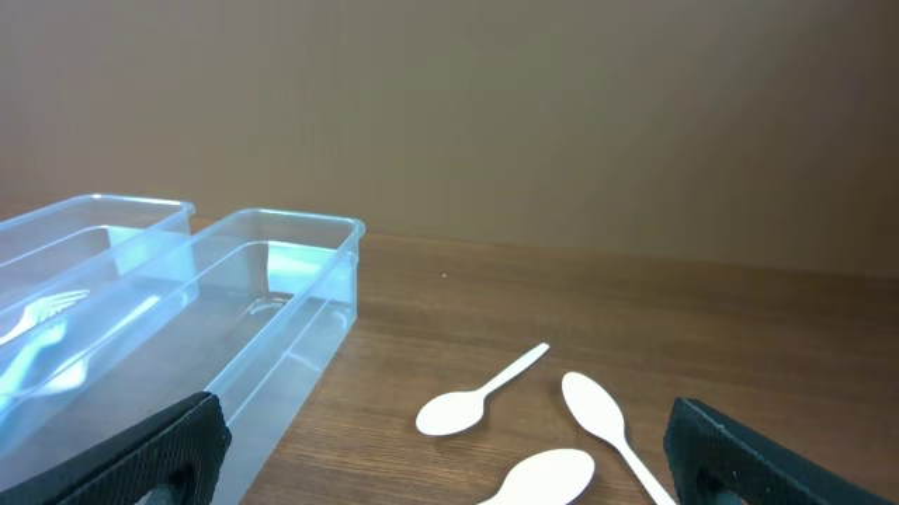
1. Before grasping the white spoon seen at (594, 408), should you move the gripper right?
Yes
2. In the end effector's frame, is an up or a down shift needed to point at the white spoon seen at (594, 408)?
Down
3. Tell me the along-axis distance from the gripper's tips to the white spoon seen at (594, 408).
194 millimetres
